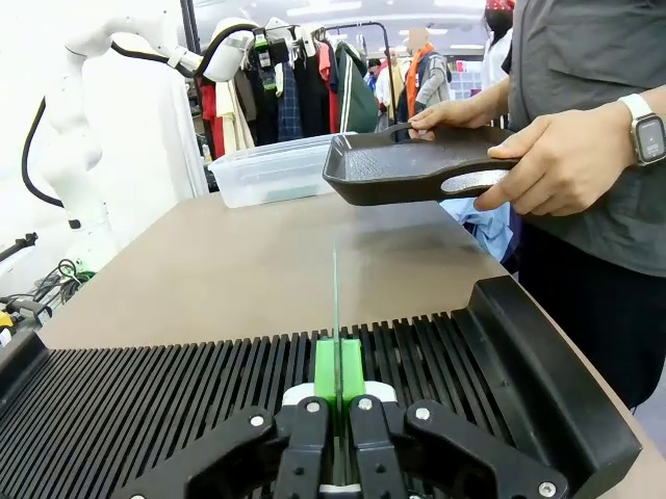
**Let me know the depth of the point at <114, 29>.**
Approx. 70.0 cm

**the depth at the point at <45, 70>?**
Approx. 65.1 cm

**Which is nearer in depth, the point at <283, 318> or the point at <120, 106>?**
The point at <283, 318>

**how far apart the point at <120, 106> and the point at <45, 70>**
Approx. 114.8 cm

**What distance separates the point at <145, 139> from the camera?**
Approx. 175.1 cm

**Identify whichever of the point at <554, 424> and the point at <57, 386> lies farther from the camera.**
The point at <57, 386>

